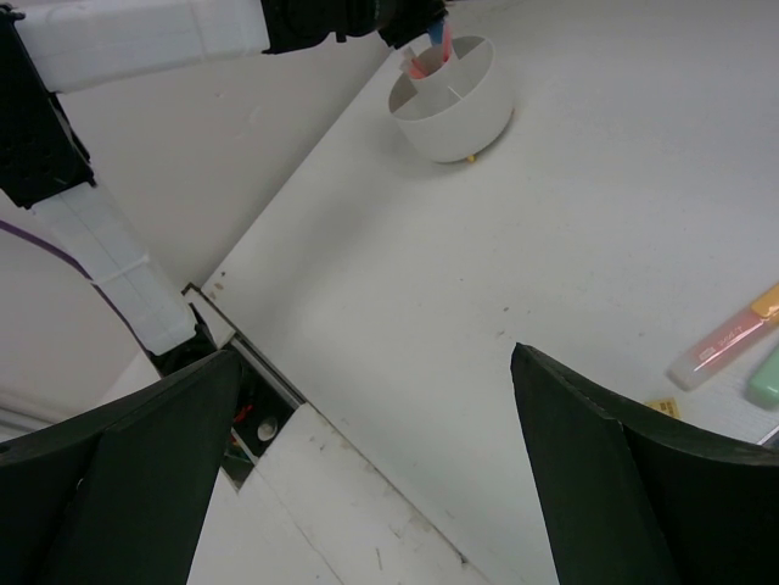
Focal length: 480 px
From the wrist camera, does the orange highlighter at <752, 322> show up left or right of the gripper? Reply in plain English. right
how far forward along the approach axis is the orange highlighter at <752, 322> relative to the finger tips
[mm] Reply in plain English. About 134 millimetres, forward only.
